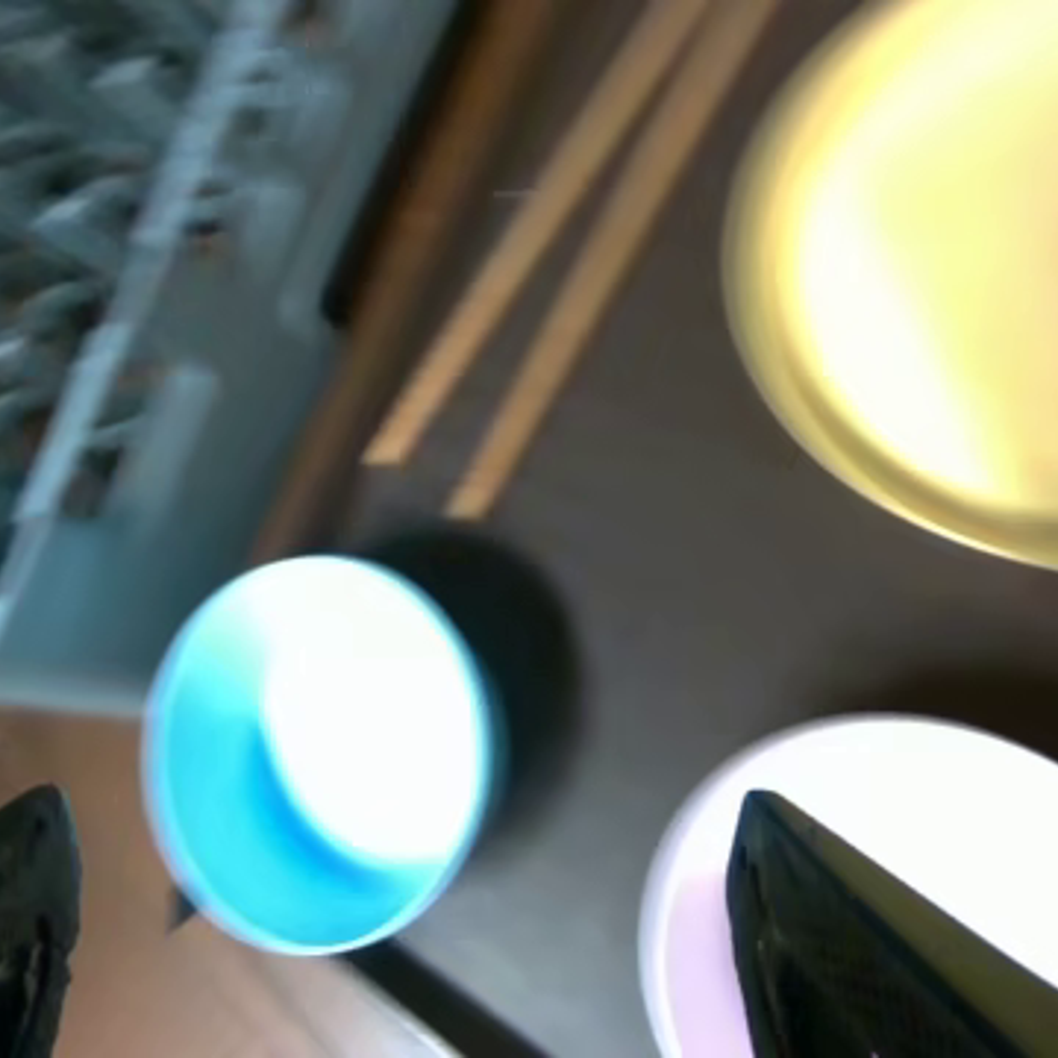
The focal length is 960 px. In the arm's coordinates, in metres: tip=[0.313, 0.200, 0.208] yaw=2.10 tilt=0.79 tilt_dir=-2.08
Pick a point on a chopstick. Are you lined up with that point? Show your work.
Chopstick: at (612, 239)
Where the gripper would land if lowered straight down: (698, 798)
Error right in the picture ≈ -0.022 m
Error up in the picture ≈ 0.183 m
Picture right, in the arm's axes = (cos(yaw), sin(yaw)) = (cos(2.10), sin(2.10)) = (-0.505, 0.863)
Picture up, in the arm's axes = (-sin(yaw), cos(yaw)) = (-0.863, -0.505)
Move = error right × picture right + error up × picture up = -0.022 × (-0.505, 0.863) + 0.183 × (-0.863, -0.505) = (-0.147, -0.111) m
New position = tip + move = (0.313, 0.200) + (-0.147, -0.111) = (0.166, 0.089) m
Distance to move = √((-0.147)² + (-0.111)²) = 0.184 m
Lined up (within 0.02 m)? 0.184 ≥ 0.02, so no
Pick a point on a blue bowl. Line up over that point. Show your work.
Blue bowl: at (318, 715)
Where the gripper would land if lowered straight down: (698, 798)
Error right in the picture ≈ -0.136 m
Error up in the picture ≈ 0.024 m
Picture right, in the arm's axes = (cos(yaw), sin(yaw)) = (cos(2.10), sin(2.10)) = (-0.505, 0.863)
Picture up, in the arm's axes = (-sin(yaw), cos(yaw)) = (-0.863, -0.505)
Move = error right × picture right + error up × picture up = -0.136 × (-0.505, 0.863) + 0.024 × (-0.863, -0.505) = (0.048, -0.129) m
New position = tip + move = (0.313, 0.200) + (0.048, -0.129) = (0.361, 0.071) m
Distance to move = √(0.048² + (-0.129)²) = 0.138 m
Lined up before the move (within 0.02 m)? 0.138 ≥ 0.02, so no
